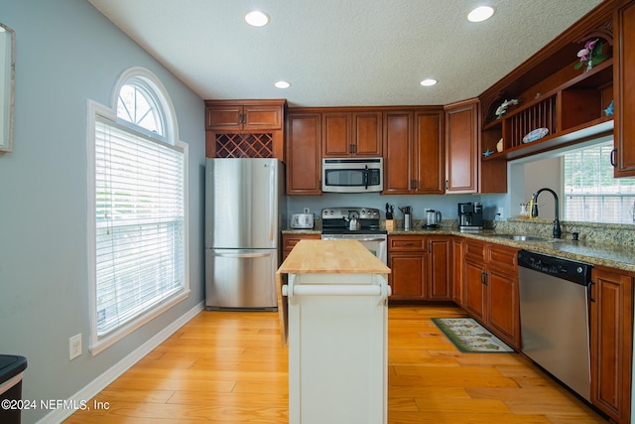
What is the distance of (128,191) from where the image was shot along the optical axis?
2158 mm

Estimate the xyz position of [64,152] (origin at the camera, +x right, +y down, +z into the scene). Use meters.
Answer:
(-1.45, -0.34, 1.64)

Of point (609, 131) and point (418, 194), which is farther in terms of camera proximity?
point (418, 194)

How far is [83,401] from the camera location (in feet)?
5.65

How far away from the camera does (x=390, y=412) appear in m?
1.64

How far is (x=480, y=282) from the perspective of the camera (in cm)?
276

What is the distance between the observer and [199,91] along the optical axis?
3166mm

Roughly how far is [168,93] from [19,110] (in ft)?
4.62

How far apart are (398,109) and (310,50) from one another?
1717 millimetres

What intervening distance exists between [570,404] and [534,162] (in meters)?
2.55

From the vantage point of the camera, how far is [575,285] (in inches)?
64.7

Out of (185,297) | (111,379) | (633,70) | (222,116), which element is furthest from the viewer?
(222,116)

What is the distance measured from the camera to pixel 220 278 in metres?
3.25

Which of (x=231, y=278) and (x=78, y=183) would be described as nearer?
(x=78, y=183)

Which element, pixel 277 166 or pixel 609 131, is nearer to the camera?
pixel 609 131

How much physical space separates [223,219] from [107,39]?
6.02ft

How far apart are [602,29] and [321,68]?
196cm

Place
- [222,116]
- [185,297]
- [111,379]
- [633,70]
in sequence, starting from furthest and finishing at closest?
1. [222,116]
2. [185,297]
3. [111,379]
4. [633,70]

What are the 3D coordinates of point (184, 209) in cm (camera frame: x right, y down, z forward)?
(-136, -3, 291)

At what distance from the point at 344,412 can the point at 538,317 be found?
5.02 feet

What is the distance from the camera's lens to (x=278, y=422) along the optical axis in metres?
1.56

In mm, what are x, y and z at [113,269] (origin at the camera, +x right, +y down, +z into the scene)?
(-1436, 405, 2014)

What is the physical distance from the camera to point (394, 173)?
3.67 meters
